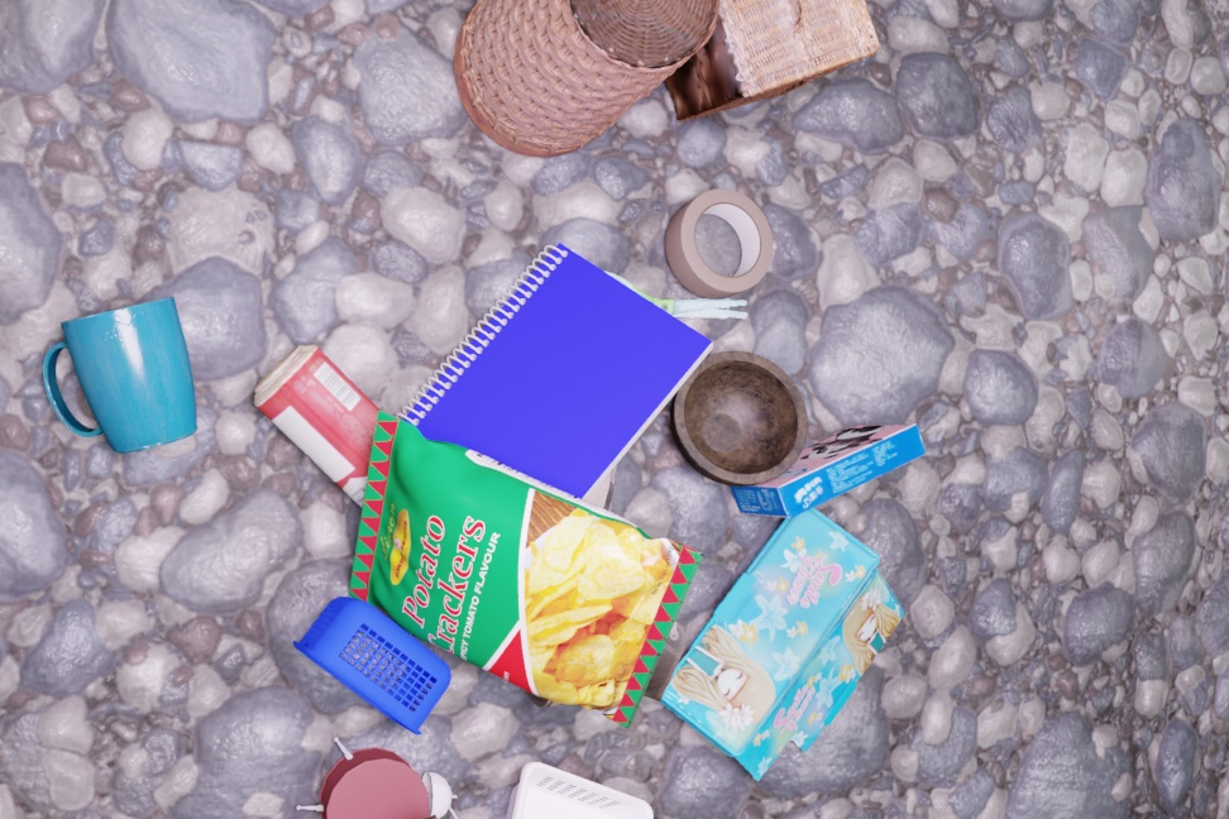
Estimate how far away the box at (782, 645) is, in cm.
106.0
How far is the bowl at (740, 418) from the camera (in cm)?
103.3
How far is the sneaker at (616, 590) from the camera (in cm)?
98.6
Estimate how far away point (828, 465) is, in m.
1.04
